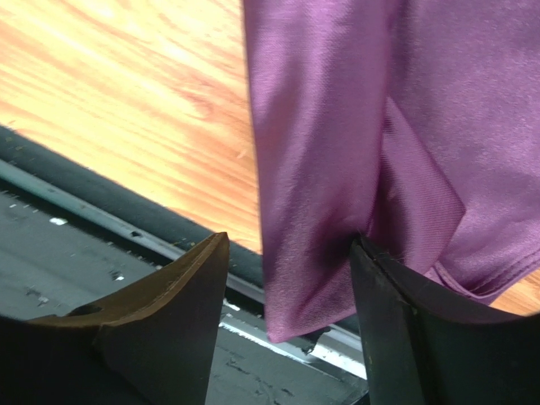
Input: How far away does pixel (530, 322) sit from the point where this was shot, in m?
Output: 0.040 meters
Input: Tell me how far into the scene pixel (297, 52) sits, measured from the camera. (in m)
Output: 0.126 meters
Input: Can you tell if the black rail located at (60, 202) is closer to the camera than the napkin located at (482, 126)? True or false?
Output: False
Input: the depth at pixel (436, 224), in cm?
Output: 14.5 centimeters
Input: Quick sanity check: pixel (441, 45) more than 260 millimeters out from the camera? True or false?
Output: False
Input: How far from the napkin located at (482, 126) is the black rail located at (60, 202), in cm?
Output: 20.9 centimeters
